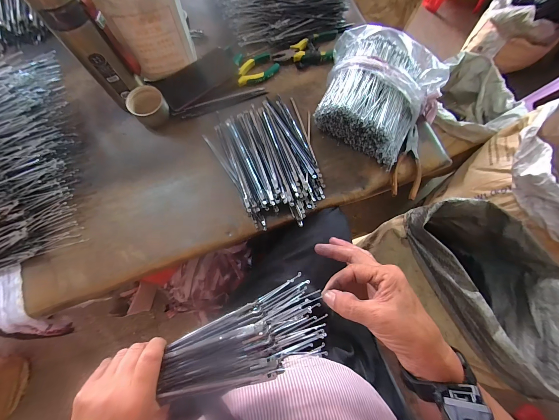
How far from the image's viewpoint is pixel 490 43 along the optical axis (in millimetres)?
1217

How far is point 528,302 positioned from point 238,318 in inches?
28.53

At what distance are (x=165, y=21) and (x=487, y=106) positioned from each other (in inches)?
41.31

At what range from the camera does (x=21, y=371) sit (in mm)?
870

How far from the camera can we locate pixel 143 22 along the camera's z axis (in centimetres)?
38.0

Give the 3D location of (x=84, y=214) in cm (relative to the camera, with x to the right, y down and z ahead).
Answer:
(-34.4, 0.7, 41.7)

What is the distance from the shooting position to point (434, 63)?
421 millimetres

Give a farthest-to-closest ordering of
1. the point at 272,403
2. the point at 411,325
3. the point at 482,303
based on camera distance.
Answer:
the point at 482,303, the point at 272,403, the point at 411,325

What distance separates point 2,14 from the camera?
487mm

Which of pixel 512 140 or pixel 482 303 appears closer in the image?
pixel 482 303

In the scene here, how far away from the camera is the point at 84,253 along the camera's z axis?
1.303 ft

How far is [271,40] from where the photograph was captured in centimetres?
49.7

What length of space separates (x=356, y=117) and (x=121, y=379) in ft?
1.486

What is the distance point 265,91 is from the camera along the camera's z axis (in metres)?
0.486

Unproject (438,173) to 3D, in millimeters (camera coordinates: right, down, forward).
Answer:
(596, -135, 889)

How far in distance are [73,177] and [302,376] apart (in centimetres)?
51.0

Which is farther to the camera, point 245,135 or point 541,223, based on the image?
point 541,223

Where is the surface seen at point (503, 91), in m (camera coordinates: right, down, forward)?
(0.759, -0.401, 0.803)

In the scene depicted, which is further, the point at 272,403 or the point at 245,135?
the point at 245,135

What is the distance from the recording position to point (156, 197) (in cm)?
43.3

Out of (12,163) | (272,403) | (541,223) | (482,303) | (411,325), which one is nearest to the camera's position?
(411,325)

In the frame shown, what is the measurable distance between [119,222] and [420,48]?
0.620 meters

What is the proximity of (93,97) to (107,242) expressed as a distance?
0.306m
